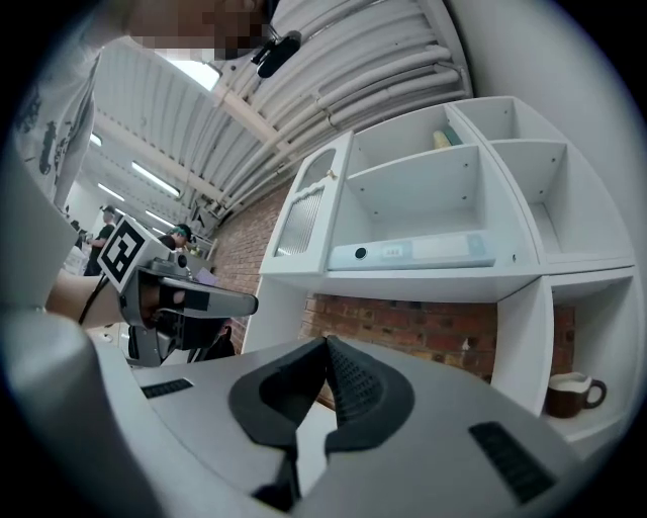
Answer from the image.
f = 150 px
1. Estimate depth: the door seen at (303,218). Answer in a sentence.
It's 0.532 m away.
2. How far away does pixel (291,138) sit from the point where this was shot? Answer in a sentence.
It's about 1.418 m away.
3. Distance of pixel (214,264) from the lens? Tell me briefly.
Close to 2.615 m.
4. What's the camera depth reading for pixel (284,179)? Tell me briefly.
Close to 1.963 m.
